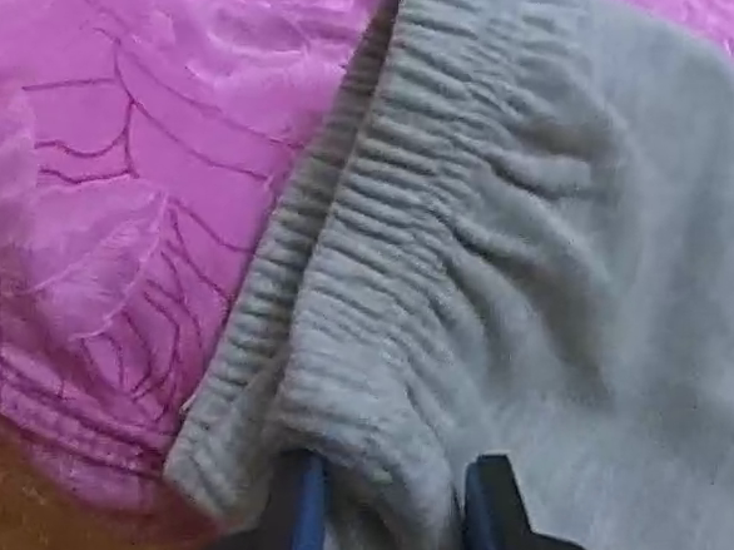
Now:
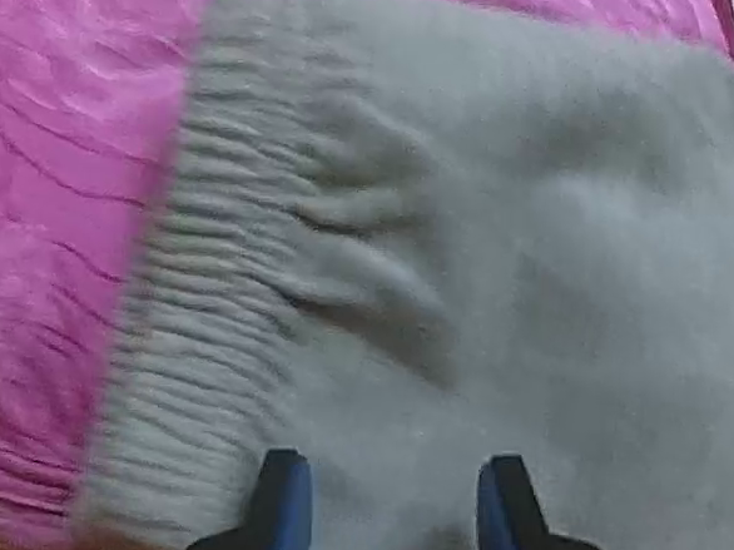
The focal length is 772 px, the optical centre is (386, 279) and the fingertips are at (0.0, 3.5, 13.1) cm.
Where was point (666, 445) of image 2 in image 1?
out of view
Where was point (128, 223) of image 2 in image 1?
[253, 196]
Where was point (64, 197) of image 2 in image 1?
[187, 160]
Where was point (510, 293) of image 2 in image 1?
[660, 297]
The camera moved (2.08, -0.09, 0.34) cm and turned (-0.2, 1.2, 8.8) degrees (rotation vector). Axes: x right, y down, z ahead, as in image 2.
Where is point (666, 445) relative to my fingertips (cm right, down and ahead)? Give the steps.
Match in image 1: out of view, so can't triangulate
Depth by eye: about 13.7 cm
Right of the camera: about 5.3 cm
Down from the camera: about 3.1 cm
Offset = (right, down, depth) - fingertips = (5.3, 3.1, 13.7) - (0.0, 3.5, 13.1) = (5.3, -0.4, 0.6) cm
Would the fingertips close on that exact spot? no
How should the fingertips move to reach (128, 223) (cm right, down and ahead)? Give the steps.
Match in image 1: (253, 196)
Lens distortion: too large to triangulate
Depth by eye: about 16.6 cm
Right of the camera: about -5.8 cm
Down from the camera: about -1.2 cm
Offset = (right, down, depth) - fingertips = (-5.8, -1.2, 16.6) - (0.0, 3.5, 13.1) = (-5.8, -4.7, 3.5) cm
Would the fingertips close on that exact spot? no
